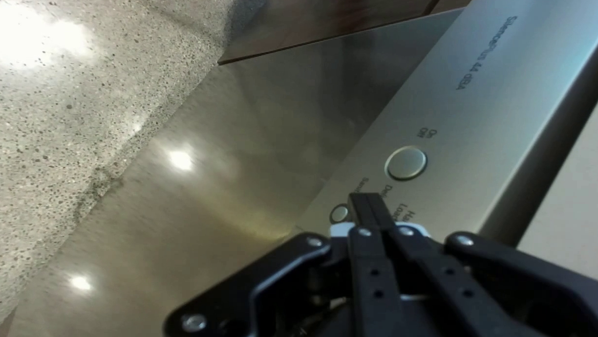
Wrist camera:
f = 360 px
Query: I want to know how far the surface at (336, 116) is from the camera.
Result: 0.301 metres.
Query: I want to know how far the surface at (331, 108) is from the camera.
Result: 0.314 metres.
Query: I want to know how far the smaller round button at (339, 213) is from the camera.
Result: 0.195 metres.
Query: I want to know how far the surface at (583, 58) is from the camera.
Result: 0.174 metres.
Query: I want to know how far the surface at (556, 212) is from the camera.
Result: 0.143 metres.
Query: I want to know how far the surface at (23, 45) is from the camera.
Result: 0.688 metres.
